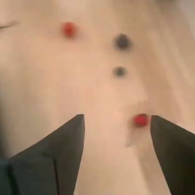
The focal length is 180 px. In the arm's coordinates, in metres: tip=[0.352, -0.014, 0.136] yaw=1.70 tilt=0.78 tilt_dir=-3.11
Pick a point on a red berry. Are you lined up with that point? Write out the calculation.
Red berry: at (140, 119)
Spot straight below the gripper: (100, 153)
Gap right in the picture ≈ 0.058 m
Gap up in the picture ≈ 0.047 m
Picture right, in the arm's axes = (cos(yaw), sin(yaw)) = (cos(1.70), sin(1.70)) = (-0.129, 0.992)
Picture up, in the arm's axes = (-sin(yaw), cos(yaw)) = (-0.992, -0.129)
Move = gap right × picture right + gap up × picture up = 0.058 × (-0.129, 0.992) + 0.047 × (-0.992, -0.129) = (-0.054, 0.051) m
New position = tip + move = (0.352, -0.014) + (-0.054, 0.051) = (0.298, 0.037) m
Length of the move = √((-0.054)² + 0.051²) = 0.074 m
Lined up (within 0.02 m)? 0.074 ≥ 0.02, so no
